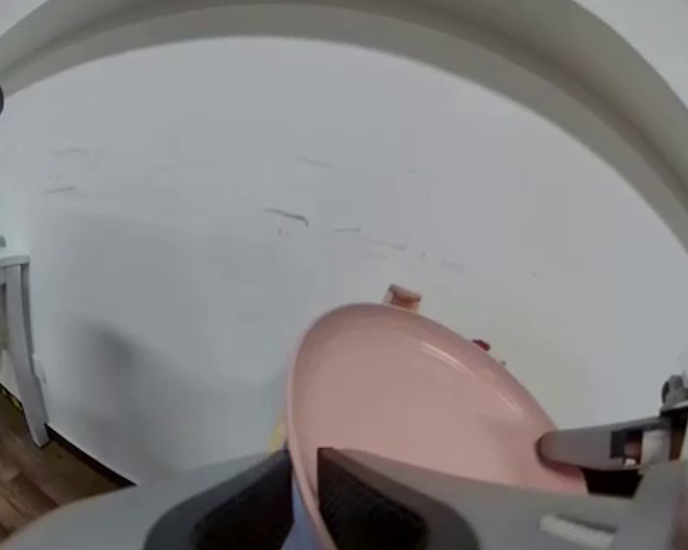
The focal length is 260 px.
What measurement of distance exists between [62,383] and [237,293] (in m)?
0.714

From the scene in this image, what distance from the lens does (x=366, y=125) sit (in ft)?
1.394

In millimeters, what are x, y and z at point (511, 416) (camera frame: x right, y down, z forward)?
(148, 111, 183)

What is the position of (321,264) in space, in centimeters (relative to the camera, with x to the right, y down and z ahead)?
(-3.8, -1.8, 43.7)

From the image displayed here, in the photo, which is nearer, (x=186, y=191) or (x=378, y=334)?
(x=378, y=334)

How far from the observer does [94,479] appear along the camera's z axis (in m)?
0.418

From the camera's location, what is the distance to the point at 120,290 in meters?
0.434

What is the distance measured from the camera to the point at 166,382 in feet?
1.459

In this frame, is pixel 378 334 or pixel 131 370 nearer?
pixel 378 334

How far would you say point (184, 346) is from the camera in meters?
0.441

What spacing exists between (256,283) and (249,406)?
0.838ft

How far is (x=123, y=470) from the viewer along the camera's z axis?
46.0 cm

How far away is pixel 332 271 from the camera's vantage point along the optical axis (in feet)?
1.433

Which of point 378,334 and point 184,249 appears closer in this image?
point 378,334

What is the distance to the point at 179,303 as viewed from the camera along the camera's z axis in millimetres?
437

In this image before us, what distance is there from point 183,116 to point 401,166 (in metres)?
0.419

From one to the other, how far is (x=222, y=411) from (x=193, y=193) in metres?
0.451

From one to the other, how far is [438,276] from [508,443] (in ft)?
0.987

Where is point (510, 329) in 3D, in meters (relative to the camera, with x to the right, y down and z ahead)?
(0.312, 0.089, 0.445)

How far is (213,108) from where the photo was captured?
420 millimetres

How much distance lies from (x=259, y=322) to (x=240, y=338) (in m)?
0.050
